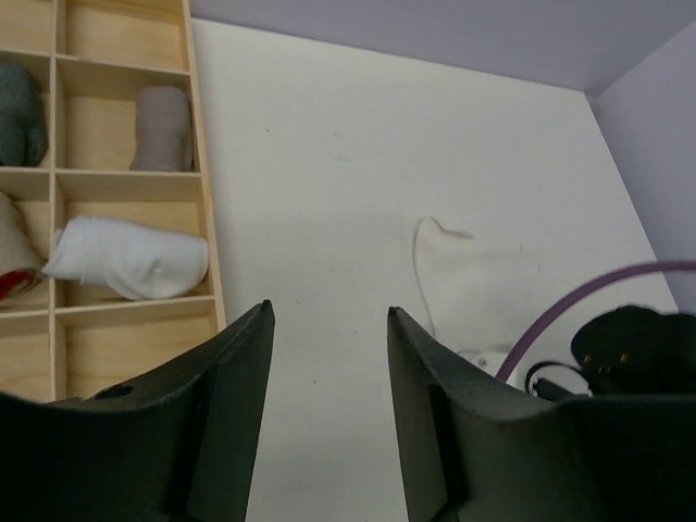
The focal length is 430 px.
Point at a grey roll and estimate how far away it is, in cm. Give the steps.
Pixel: (164, 128)
Endpoints: (135, 128), (191, 128)
Size in pixels = 191 - 135 = 56 px
Real size ≈ 4.7 cm
Distance from the camera = focal length * real size / size in pixels = 430 * 4.7 / 56 = 36.1 cm
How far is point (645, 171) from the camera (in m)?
0.72
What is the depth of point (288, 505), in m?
0.35
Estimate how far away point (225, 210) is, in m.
0.41
